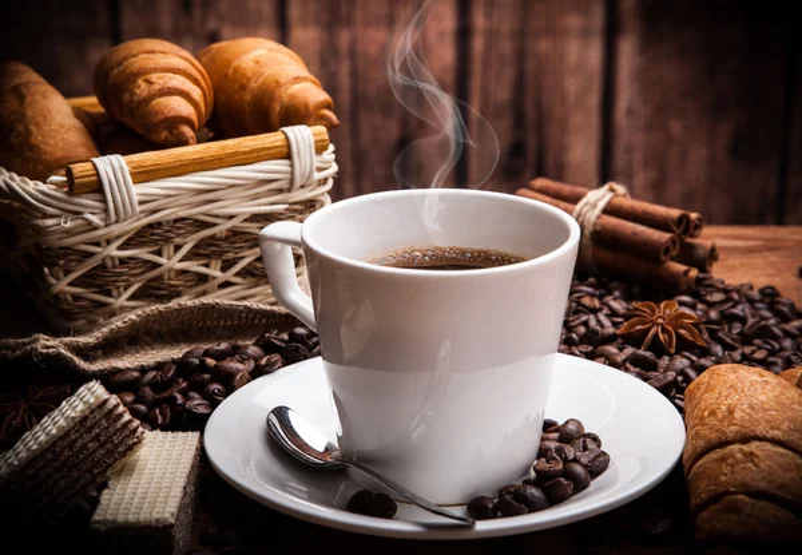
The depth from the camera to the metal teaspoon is 17.2 inches.
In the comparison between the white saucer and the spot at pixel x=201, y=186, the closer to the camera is the white saucer.
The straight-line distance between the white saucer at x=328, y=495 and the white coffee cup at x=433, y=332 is 2.6 inches.
